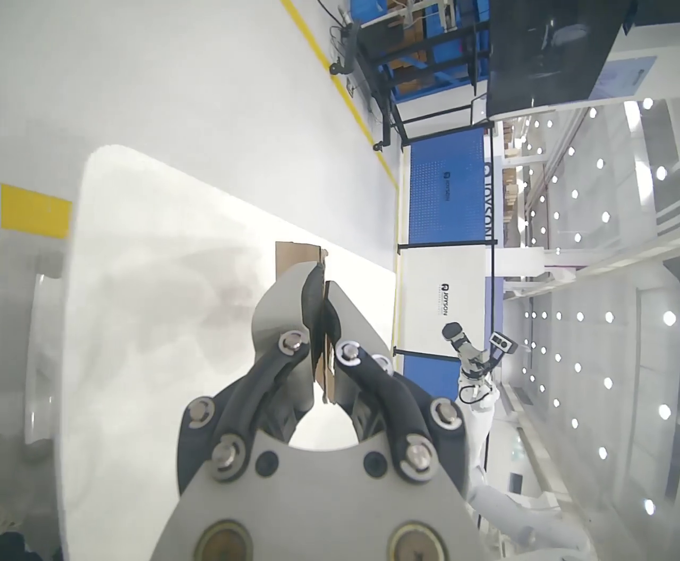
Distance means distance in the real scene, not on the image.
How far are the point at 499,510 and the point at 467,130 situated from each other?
3986mm

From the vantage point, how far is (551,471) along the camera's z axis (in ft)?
15.277

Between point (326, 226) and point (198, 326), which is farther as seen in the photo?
point (326, 226)

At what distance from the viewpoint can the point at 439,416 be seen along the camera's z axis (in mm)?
70

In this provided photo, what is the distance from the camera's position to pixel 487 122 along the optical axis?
10.172 ft

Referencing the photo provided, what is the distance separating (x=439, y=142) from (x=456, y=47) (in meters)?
1.604

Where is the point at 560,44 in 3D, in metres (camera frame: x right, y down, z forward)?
(1.636, -1.674, 1.528)

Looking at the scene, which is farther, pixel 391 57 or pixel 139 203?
pixel 391 57

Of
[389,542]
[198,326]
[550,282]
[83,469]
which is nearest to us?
[389,542]

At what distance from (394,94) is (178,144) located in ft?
9.339

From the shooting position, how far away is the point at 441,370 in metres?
3.185

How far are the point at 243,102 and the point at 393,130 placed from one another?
2836 millimetres

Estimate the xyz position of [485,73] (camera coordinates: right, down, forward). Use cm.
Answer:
(150.8, -198.8, 223.2)

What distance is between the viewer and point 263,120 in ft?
3.980

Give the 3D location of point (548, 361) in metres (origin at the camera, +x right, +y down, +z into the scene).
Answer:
(5.458, 1.860, 5.910)

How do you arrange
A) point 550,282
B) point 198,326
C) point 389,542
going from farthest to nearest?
point 550,282 > point 198,326 > point 389,542

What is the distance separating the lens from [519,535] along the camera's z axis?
588 mm

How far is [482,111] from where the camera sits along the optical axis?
255.6 centimetres

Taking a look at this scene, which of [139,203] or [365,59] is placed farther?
[365,59]

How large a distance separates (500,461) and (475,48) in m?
6.828

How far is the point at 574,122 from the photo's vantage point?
12.603 ft

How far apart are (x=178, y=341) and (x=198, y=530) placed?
22.9cm

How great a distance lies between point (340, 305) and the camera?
0.115 meters
